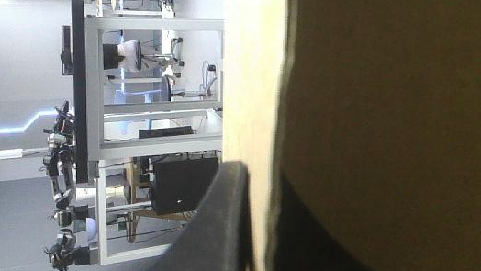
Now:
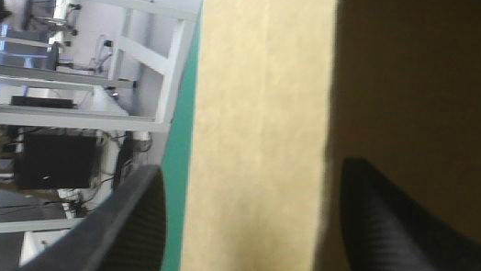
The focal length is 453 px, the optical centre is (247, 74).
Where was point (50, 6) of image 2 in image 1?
[157, 44]
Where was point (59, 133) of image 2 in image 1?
[183, 158]
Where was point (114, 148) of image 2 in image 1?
hidden
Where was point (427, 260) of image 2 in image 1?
on the gripper
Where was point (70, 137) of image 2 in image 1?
[193, 160]
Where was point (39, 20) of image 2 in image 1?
[149, 58]
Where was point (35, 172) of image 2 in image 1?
[169, 197]
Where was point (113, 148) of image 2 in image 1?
hidden
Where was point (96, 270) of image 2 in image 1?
on the gripper
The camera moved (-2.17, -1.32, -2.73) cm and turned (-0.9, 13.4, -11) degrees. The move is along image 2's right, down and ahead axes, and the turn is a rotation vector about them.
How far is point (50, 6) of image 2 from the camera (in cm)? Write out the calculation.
Same point in image 1: (157, 44)
Lens distortion: small
Without the rotation = (157, 44) rotated by (0.9, -13.4, 11) degrees = (49, 6)
Parallax in x = 49 - 50 = -1 px, too small to triangulate
Depth by eye ≈ 487.9 cm
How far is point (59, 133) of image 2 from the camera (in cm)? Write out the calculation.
Same point in image 1: (183, 158)
Lens distortion: small
Without the rotation = (183, 158) rotated by (0.9, -13.4, 11) degrees = (54, 131)
Parallax in x = 54 - 59 = -5 px, too small to triangulate
Depth by eye ≈ 254.3 cm
